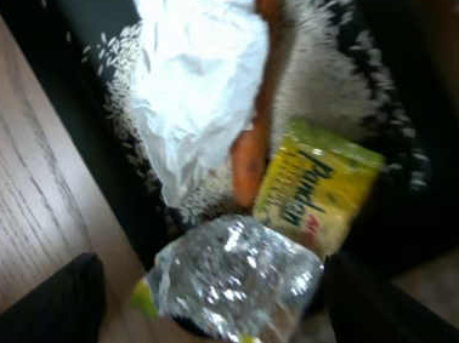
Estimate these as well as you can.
How far should you strafe to line up with the foil wrapper @ column 233, row 278? Measure in cm. right: 1.3 centimetres
How far forward, along the gripper's axis, is the foil wrapper @ column 233, row 278 from the tips of the jaws? Measure in cm. 8.8 centimetres
